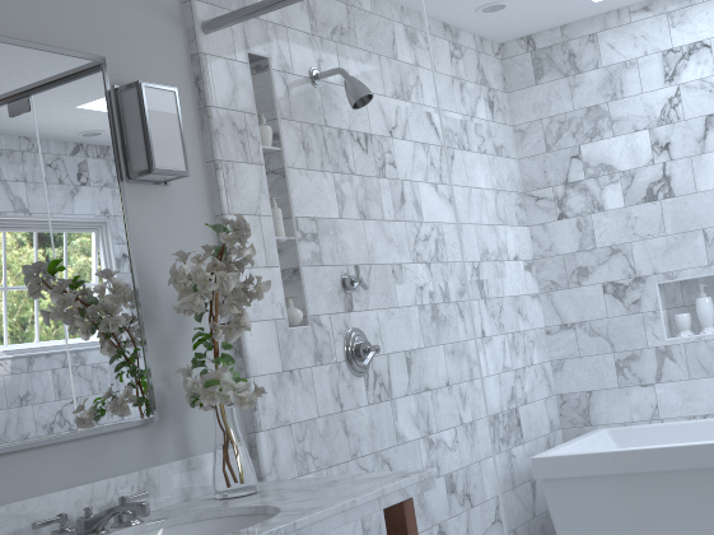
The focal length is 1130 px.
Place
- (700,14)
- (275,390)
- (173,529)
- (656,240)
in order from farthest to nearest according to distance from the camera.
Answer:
(700,14), (656,240), (275,390), (173,529)

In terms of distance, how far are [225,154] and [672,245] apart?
275cm

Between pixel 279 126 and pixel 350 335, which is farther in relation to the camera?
pixel 279 126

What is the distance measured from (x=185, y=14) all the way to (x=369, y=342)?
3175 mm

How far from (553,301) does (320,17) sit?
2405 mm

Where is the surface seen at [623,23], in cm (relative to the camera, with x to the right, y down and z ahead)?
(177, -162, 765)

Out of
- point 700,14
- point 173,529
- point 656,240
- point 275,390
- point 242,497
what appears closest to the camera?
point 173,529

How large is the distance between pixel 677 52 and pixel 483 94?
128 cm

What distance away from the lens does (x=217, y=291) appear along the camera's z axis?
2832 millimetres

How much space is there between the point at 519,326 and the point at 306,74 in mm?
2092

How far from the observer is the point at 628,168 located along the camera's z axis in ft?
23.6

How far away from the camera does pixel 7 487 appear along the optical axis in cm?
250

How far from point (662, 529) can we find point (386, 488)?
3366 millimetres

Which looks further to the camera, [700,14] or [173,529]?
[700,14]

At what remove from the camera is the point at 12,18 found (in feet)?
9.07

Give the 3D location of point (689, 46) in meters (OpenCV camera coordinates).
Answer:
(2.12, -1.41, 7.34)

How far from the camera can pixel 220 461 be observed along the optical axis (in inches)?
115

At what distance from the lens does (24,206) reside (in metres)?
2.66

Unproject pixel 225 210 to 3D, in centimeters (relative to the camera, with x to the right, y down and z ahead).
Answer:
(-39, -17, 333)

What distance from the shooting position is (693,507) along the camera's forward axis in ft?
18.2

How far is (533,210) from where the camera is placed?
24.5 feet

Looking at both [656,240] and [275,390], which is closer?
[275,390]

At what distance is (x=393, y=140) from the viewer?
7.12 meters
